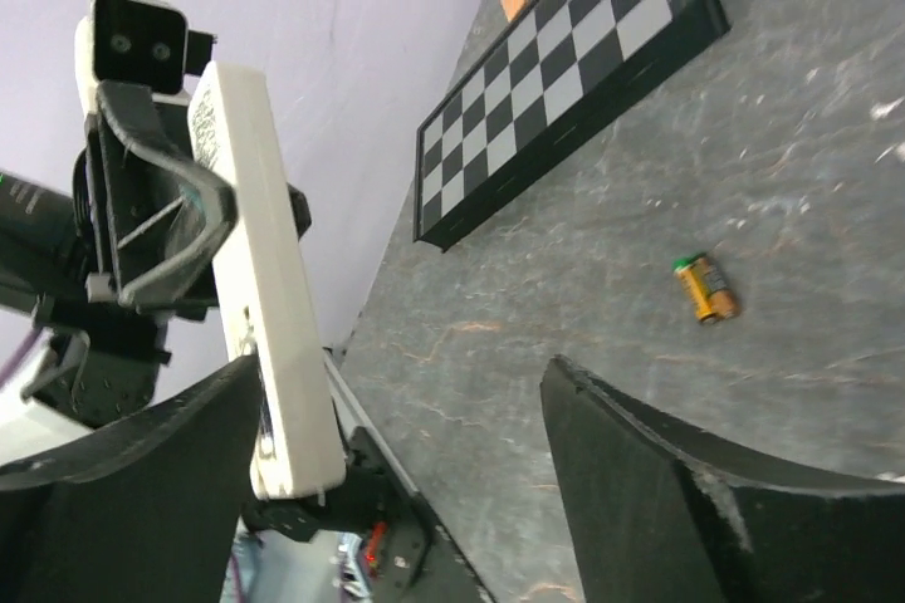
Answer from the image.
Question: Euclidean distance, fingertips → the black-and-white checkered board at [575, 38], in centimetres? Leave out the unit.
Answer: 36.7

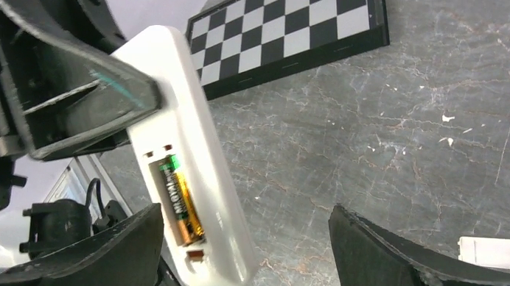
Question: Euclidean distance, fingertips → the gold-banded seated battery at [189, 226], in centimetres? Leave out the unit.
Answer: 3.0

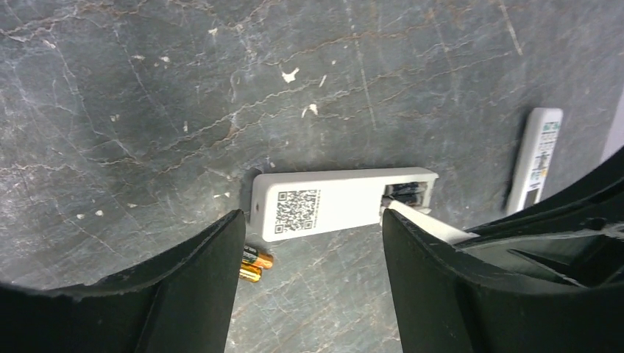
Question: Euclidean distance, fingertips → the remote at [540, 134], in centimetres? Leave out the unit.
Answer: 30.7

